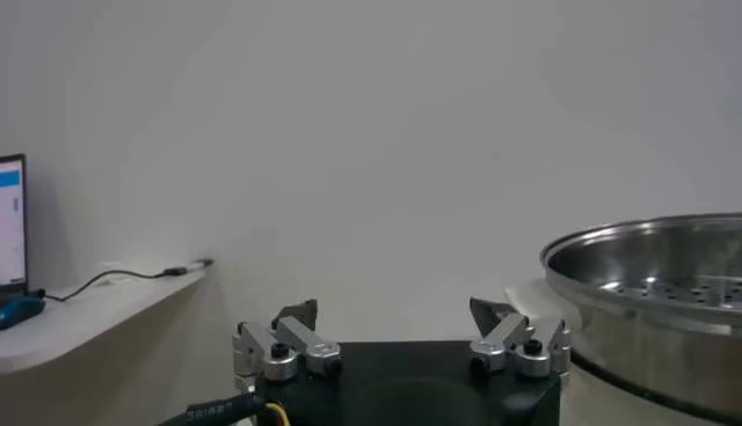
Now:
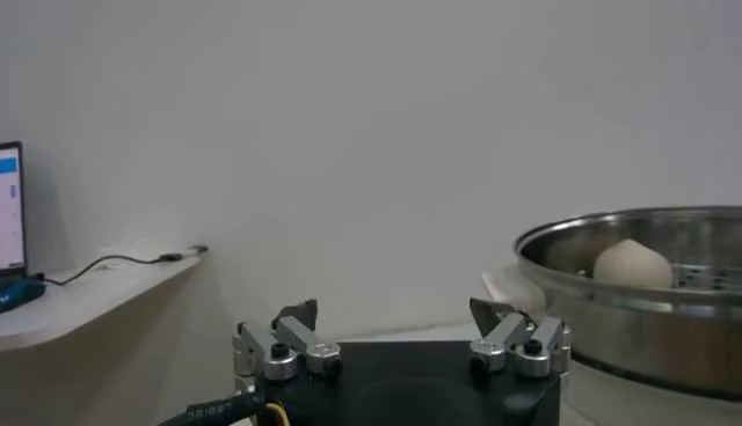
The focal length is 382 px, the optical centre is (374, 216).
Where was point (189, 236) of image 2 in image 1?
[192, 249]
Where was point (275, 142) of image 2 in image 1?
[282, 151]
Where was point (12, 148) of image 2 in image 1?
[15, 161]
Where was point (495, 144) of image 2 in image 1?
[511, 149]
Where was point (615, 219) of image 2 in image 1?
[651, 227]
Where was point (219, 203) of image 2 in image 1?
[225, 214]
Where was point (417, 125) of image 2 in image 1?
[430, 131]
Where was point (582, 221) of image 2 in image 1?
[615, 229]
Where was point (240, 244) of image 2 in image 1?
[246, 257]
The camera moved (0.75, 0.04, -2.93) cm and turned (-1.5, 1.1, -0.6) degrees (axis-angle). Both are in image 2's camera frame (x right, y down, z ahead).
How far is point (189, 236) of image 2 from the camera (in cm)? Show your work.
Same point in image 1: (192, 249)
Lens distortion: small
With the camera's turn undone = (192, 249) rotated by (1.5, -1.1, 0.6) degrees = (183, 237)
Parallax in x = 183 − 189 = -6 px, too small to triangulate
Depth ≈ 72.5 cm
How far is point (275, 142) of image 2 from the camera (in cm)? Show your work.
Same point in image 1: (282, 151)
Lens distortion: small
With the camera's turn undone = (282, 151) rotated by (1.5, -1.1, 0.6) degrees = (274, 139)
Parallax in y = 139 − 142 = -3 px, too small to triangulate
Depth ≈ 69.2 cm
